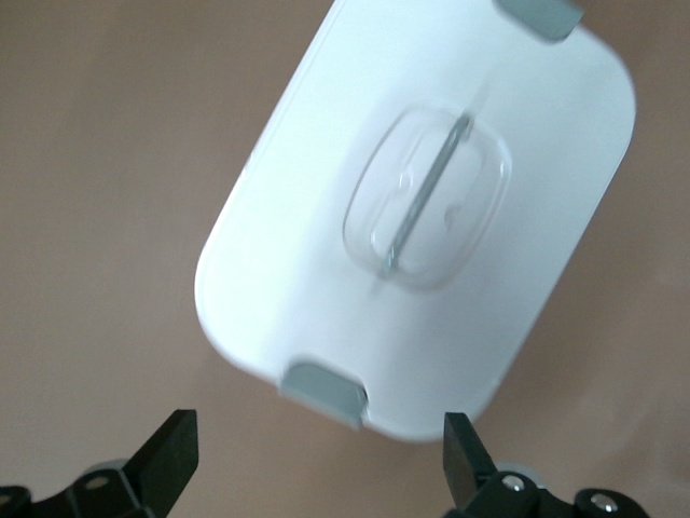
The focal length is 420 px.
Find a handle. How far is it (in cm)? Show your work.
Pixel: (424, 196)
Edge pixels: (384, 274), (469, 113)
Size in the image = sqrt((469 - 384)^2 + (274 - 113)^2) = 182 px
Real size ≈ 12.9 cm
Distance = focal length * real size / size in the image = 420 * 12.9 / 182 = 29.8 cm
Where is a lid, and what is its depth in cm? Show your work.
Pixel: (323, 248)
Edge pixels: (272, 116), (562, 271)
Size in the image = sqrt((562 - 272)^2 + (271 - 116)^2) = 329 px
Real size ≈ 23.8 cm
Distance = focal length * real size / size in the image = 420 * 23.8 / 329 = 30.4 cm
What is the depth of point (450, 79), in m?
0.289
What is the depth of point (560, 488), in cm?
49.9
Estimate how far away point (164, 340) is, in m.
0.420
